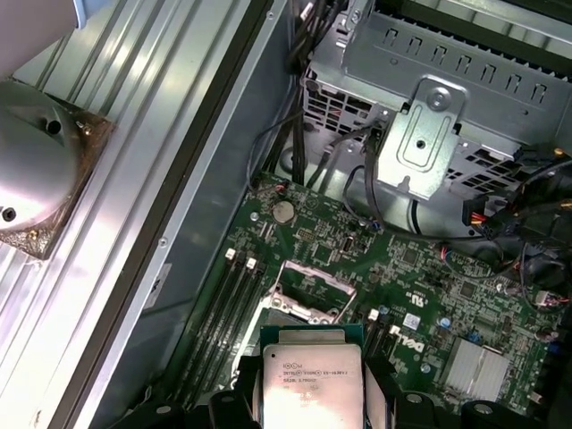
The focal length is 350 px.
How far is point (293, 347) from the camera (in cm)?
14.8
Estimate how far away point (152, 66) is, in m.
0.377
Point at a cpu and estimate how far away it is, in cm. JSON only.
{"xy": [308, 385], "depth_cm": 14.4}
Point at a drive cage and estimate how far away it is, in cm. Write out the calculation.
Position in the image: (429, 80)
Opposite edges: (306, 72), (526, 149)
Size in pixels = √((526 − 306)² + (149 − 72)²) = 233 px
Actual size ≈ 16.4 cm
Distance from the camera = focal length × actual size ÷ size in pixels = 350 × 16.4 ÷ 233 = 24.6 cm
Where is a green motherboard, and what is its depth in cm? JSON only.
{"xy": [420, 278], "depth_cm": 32.0}
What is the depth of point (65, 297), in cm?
35.5
